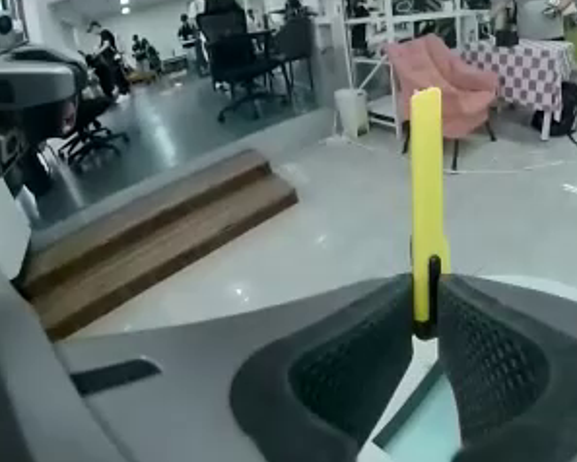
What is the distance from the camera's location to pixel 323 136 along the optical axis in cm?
301.8

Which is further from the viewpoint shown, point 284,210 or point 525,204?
point 284,210

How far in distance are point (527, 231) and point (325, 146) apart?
81.16 inches

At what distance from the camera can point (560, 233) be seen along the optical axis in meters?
1.22

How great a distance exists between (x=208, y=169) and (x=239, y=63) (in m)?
1.49

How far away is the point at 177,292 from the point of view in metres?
1.88

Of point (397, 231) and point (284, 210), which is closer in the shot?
point (397, 231)

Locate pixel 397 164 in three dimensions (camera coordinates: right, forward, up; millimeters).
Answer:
(872, 2302, 533)

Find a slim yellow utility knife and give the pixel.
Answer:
[428,195]

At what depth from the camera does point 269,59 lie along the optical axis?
3.12m

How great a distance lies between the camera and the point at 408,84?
1.91m

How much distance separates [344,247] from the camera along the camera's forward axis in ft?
5.83

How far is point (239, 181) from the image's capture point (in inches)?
94.52

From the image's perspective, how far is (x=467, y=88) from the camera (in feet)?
6.37

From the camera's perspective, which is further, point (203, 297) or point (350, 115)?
point (350, 115)

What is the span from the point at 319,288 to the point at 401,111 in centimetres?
184.1

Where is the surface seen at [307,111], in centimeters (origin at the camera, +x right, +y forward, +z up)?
(13.8, 290.7, 118.4)

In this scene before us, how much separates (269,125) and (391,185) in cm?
138.1
